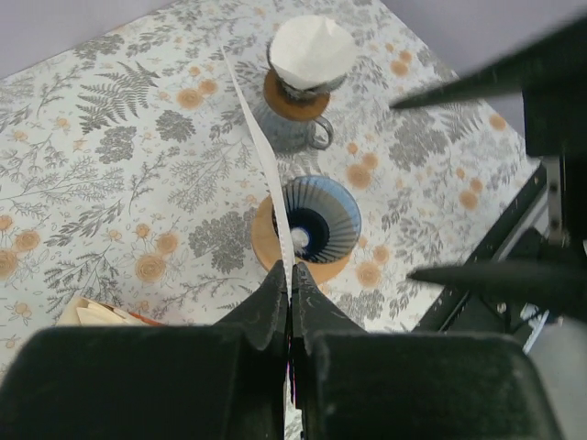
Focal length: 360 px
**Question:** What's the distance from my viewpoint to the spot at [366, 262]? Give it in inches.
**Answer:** 22.7 in

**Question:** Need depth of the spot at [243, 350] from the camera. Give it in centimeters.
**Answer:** 3.9 cm

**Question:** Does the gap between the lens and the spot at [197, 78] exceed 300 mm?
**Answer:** yes

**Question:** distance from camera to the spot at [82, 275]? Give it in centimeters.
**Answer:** 47.2 cm

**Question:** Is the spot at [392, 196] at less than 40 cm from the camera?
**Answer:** no

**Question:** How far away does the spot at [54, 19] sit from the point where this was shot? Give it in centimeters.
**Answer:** 52.1 cm

